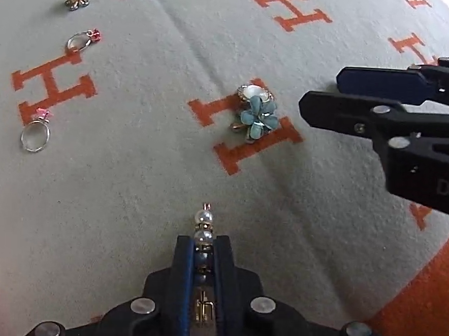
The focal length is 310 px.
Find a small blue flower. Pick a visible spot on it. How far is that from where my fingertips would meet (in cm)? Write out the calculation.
Where the fingertips would meet: pixel (204, 240), depth: about 13.1 cm
Small blue flower: pixel (261, 119), depth: about 15.7 cm
Ahead = object depth - fingertip depth = 15.7 - 13.1 = 2.6 cm
Right of the fingertips: about 2.9 cm
Down from the fingertips: about -5.5 cm
Straight-line distance = sqrt(ahead^2 + right^2 + down^2) = sqrt(2.6^2 + 2.9^2 + (-5.5)^2) = 6.7 cm
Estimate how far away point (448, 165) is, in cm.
6.8
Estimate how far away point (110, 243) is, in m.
0.13
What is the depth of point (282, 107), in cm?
16.7
